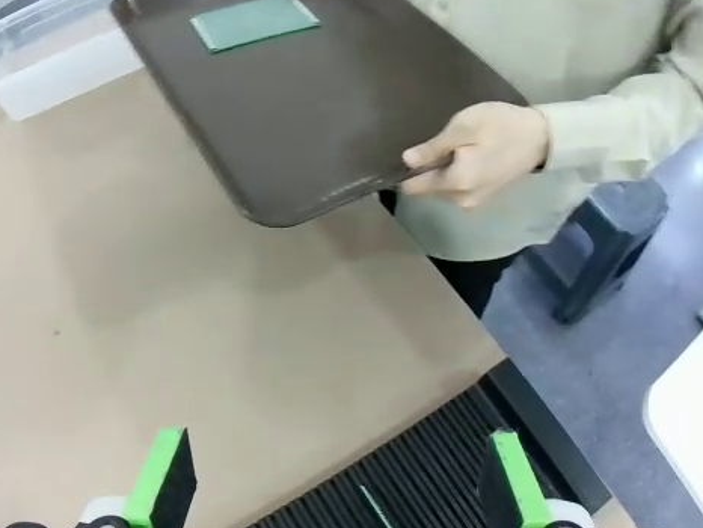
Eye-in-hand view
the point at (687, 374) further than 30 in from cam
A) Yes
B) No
B)
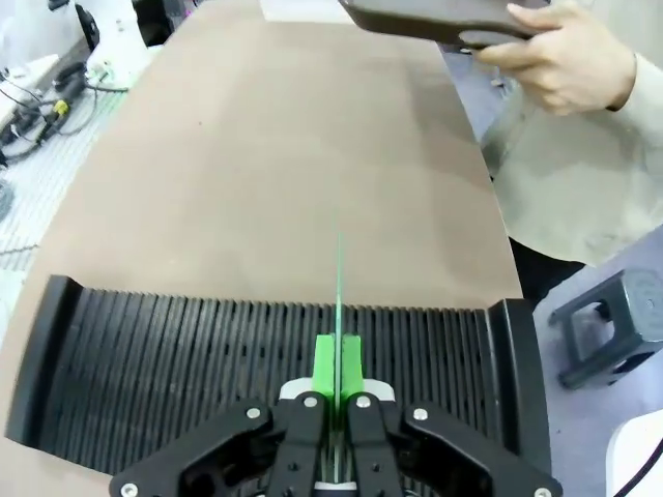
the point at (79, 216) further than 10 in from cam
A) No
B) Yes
B)
